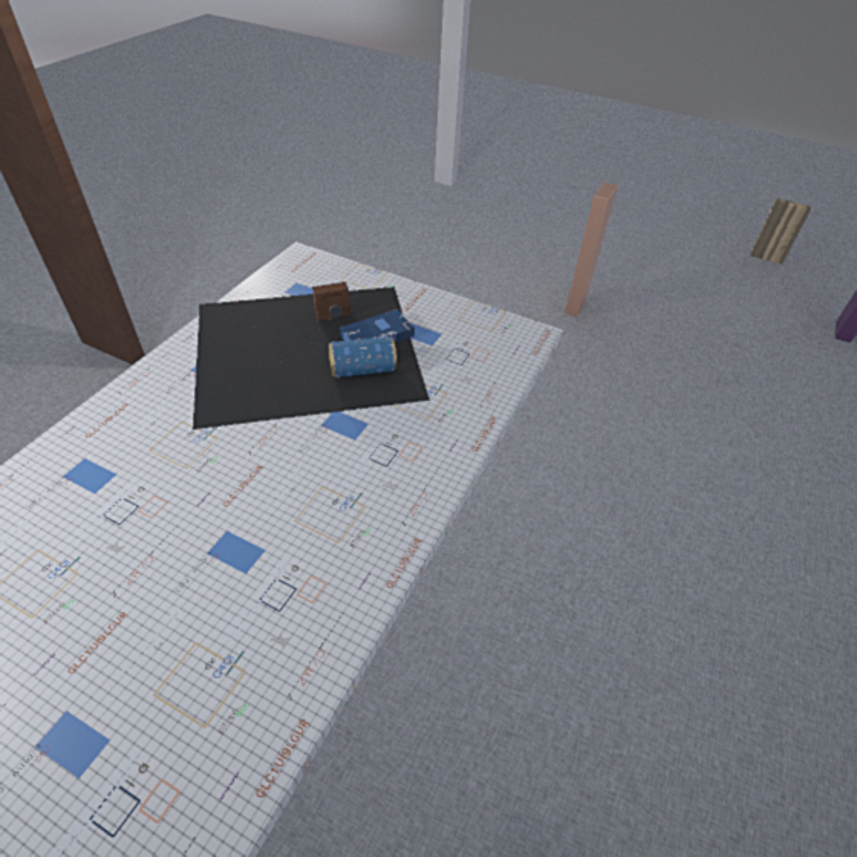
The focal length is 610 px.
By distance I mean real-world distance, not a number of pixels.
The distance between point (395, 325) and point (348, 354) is 16.8 centimeters.
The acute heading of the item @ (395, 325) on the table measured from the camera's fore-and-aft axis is 56°.
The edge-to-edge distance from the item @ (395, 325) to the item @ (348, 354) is 1.0 centimeters.
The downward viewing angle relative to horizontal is 47°.
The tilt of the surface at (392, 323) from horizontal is 0°.
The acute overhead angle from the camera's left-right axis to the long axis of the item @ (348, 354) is 12°.
